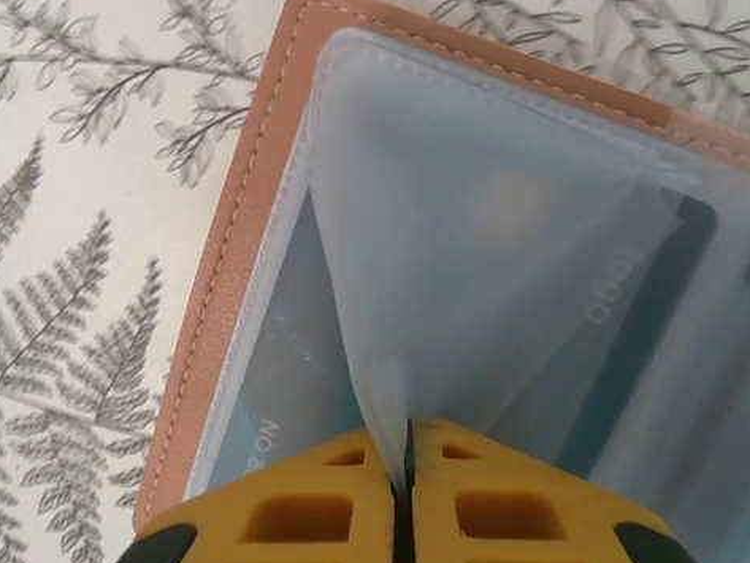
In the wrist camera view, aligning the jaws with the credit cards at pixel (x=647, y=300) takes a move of 1.4 inches right and 0.8 inches up.
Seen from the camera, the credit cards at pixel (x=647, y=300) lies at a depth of 3.6 inches.
